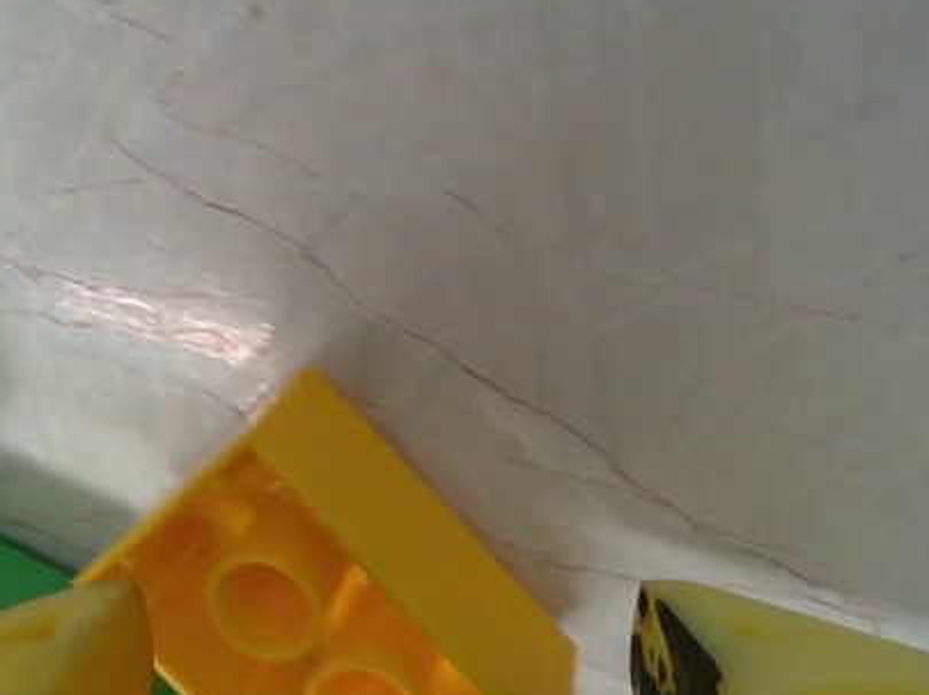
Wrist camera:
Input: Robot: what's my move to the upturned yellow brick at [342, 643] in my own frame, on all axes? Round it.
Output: Left 1 cm; down 1 cm; forward 1 cm
